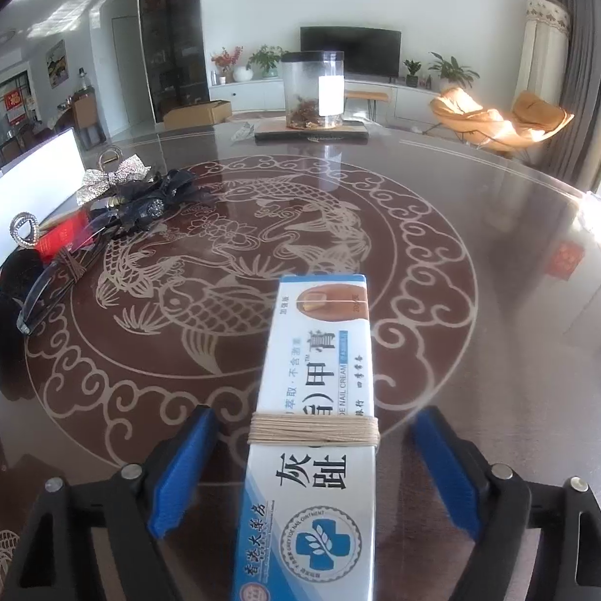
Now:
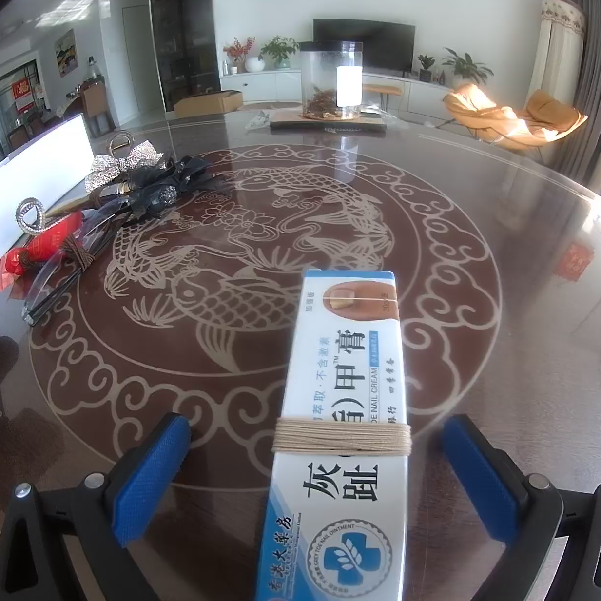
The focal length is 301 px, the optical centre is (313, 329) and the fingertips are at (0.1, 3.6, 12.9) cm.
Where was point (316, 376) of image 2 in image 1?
[289, 374]
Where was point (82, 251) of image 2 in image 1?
[74, 263]
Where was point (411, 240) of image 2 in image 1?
[387, 243]
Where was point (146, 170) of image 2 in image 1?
[134, 184]
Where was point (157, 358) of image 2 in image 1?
[145, 362]
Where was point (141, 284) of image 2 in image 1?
[130, 294]
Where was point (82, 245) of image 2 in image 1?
[74, 258]
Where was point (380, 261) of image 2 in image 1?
[356, 266]
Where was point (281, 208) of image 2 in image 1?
[262, 218]
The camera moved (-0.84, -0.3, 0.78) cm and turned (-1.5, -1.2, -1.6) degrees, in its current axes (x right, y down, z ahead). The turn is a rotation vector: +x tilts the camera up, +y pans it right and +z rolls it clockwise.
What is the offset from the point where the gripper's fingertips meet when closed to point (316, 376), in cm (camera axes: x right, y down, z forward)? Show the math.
Match in image 1: (289, 374)
Lens distortion: small
With the camera's turn undone = (289, 374) rotated by (1.5, 1.2, 1.6) degrees = (294, 365)
Shift in x = 294 - 316 = -22 px
Pixels from centre = 294 - 313 = -19 px
Depth = (focal length · move right - pixels from centre · move ahead) / shift = (301 · (-0.84) - (-19) · 0.78) / (-22) = (-252.84 - (-14.82)) / (-22) = -238.02 / (-22) = 10.8 cm
Right of the camera = (x - centre x) · depth / focal length = (316 - 313) · 10.8 / 301 = 0.1 cm
Down from the camera = (y - centre y) · depth / focal length = (376 - 329) · 10.8 / 301 = 1.7 cm
From the fingertips = (right, down, depth) - fingertips = (0.1, 1.7, 10.8) - (0.1, 3.6, 12.9) = (0.0, -1.9, -2.1) cm
Between the fingers? no
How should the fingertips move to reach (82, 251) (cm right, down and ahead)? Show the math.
Match in image 1: (74, 263)
Lens distortion: too large to triangulate
Estimated depth ≈ 17.1 cm
Right of the camera ≈ -17.5 cm
Down from the camera ≈ -5.9 cm
From the fingertips = (right, down, depth) - fingertips = (-17.5, -5.9, 17.1) - (0.1, 3.6, 12.9) = (-17.6, -9.5, 4.2) cm
Between the fingers? no
